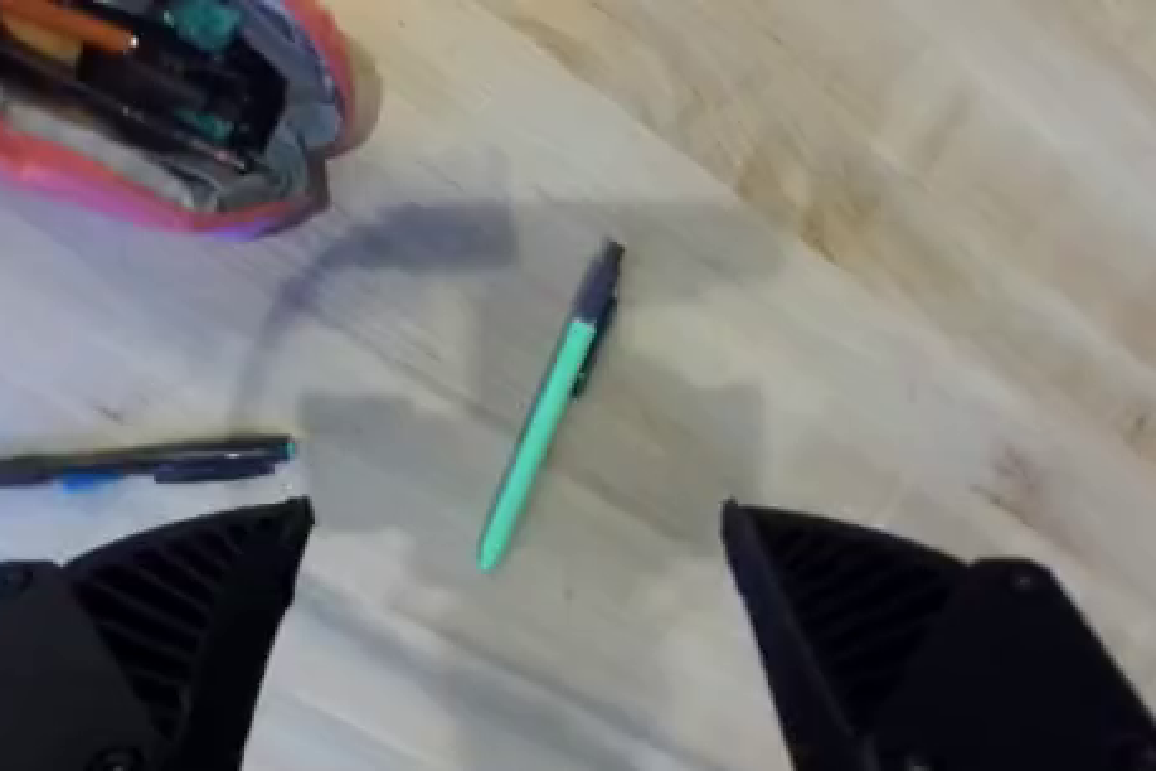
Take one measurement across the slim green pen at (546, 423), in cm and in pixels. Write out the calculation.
True size ≈ 14.6 cm
Edge pixels: (486, 571), (619, 244)
Size in the image = sqrt((619 - 486)^2 + (571 - 244)^2) = 353 px
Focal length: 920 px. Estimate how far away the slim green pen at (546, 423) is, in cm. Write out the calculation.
Depth = focal length * true size / size in the image = 920 * 14.6 / 353 = 38.1 cm
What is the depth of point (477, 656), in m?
0.409
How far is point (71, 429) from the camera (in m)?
0.366
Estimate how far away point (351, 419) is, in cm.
37.8
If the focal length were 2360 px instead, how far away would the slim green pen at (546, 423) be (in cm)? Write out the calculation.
Depth = focal length * true size / size in the image = 2360 * 14.6 / 353 = 97.6 cm
